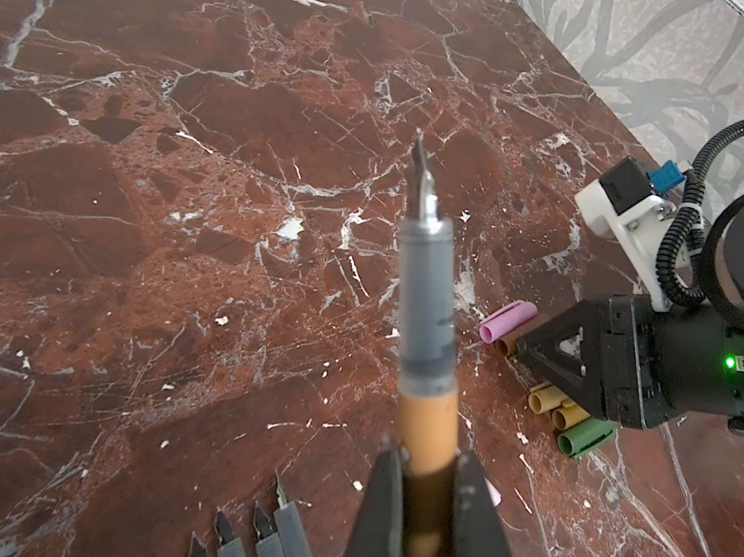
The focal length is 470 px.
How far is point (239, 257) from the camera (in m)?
0.297
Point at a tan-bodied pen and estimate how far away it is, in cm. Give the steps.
Location: (426, 404)
Edges: (398, 382), (456, 382)
Size in the image = 456 - 398 = 58 px
True size ≈ 1.1 cm
Distance from the camera = focal length × true size / size in the image = 470 × 1.1 / 58 = 8.9 cm
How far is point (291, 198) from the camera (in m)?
0.343
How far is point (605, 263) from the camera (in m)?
0.472
